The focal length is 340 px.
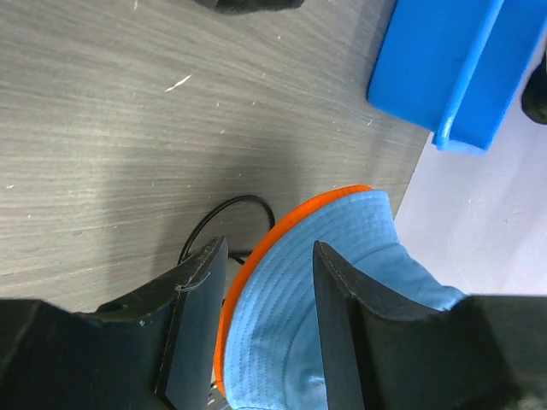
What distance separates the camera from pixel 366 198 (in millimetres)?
287

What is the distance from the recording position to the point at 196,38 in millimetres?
242

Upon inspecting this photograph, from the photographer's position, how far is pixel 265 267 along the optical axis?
0.834 feet

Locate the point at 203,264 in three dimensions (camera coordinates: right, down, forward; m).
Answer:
(-0.023, 0.019, 0.109)

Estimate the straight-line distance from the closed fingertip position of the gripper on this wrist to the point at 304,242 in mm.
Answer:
117

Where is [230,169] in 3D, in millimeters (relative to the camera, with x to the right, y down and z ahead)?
(-42, -35, 323)

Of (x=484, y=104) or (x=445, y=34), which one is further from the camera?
(x=484, y=104)

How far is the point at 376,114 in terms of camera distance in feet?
1.683

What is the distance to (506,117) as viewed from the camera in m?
0.709

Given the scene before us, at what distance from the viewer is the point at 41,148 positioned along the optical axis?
7.71 inches

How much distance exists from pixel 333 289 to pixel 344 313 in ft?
0.050

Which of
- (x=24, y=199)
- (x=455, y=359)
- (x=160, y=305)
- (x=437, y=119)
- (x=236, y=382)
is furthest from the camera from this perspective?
(x=437, y=119)

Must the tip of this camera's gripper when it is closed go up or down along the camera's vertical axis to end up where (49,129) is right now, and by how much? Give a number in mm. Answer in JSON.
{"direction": "up", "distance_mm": 62}

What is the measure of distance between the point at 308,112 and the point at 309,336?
24.6 cm

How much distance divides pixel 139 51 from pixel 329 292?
199 mm

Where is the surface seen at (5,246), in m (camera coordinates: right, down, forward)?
(-0.164, 0.025, 0.202)

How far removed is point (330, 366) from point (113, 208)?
7.98 inches

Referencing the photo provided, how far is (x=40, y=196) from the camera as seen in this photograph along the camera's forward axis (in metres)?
0.206

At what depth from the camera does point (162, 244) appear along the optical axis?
0.296 metres

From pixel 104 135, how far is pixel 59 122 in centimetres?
2.8

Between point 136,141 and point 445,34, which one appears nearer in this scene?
point 136,141

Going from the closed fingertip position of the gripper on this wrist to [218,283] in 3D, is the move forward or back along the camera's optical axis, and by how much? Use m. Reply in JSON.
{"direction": "back", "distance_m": 0.022}

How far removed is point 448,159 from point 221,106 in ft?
2.209

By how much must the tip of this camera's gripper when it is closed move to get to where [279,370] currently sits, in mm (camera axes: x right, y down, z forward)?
(7, 105, 98)

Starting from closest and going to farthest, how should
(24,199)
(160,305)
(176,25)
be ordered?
1. (160,305)
2. (24,199)
3. (176,25)

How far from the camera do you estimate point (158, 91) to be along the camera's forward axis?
0.237 metres

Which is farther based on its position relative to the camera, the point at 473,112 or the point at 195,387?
the point at 473,112
